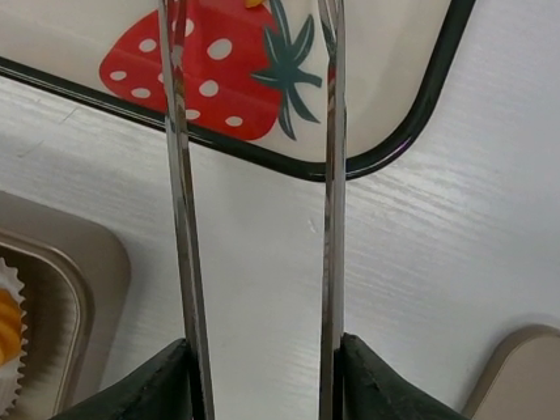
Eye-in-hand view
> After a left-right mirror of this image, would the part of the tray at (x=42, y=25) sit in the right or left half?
right
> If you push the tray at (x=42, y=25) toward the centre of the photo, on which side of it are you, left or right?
left
